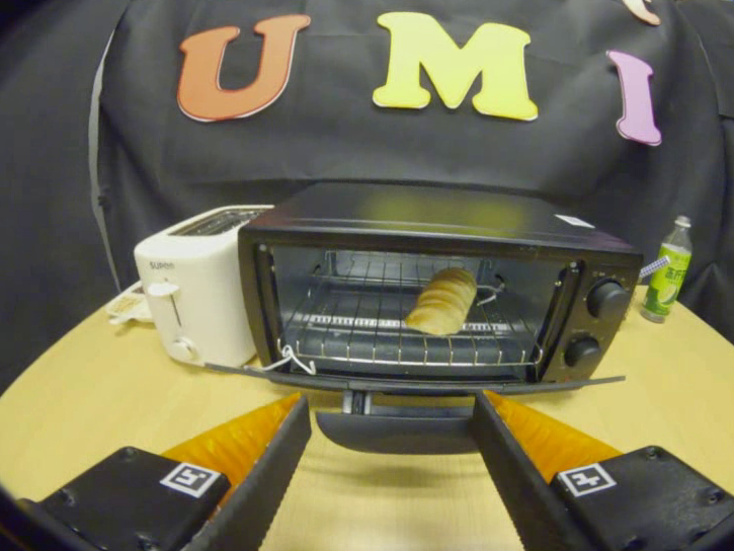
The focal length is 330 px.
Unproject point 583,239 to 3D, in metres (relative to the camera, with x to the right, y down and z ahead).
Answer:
(0.170, -0.034, 0.221)

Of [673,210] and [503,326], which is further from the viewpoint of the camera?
[673,210]

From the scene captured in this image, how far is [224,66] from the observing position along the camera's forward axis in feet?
1.743

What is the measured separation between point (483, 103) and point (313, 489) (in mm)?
743

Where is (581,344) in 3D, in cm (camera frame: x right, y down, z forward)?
(18.5, 6.9, 23.9)

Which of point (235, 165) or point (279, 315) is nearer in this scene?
point (279, 315)

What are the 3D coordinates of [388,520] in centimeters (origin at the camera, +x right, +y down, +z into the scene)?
(1.0, 20.5, 17.9)

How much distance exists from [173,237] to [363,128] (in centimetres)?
43.7

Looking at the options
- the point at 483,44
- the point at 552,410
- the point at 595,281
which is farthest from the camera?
the point at 483,44

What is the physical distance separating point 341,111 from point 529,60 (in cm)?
45.3

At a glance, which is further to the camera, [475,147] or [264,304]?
[475,147]

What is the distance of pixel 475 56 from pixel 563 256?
0.622 m

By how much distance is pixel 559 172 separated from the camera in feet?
1.909

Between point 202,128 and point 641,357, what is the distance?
91.1 cm

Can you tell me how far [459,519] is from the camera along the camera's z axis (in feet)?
0.572

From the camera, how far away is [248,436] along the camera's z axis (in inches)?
4.14

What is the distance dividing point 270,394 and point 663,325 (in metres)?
0.615

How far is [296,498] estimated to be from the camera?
0.643 feet

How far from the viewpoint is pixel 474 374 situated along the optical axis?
0.292 m

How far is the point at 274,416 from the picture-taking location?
0.412 ft

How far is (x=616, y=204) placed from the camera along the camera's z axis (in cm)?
60.1

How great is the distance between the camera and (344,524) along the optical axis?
17.5 cm

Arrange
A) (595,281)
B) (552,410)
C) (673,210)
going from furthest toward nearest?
(673,210)
(552,410)
(595,281)
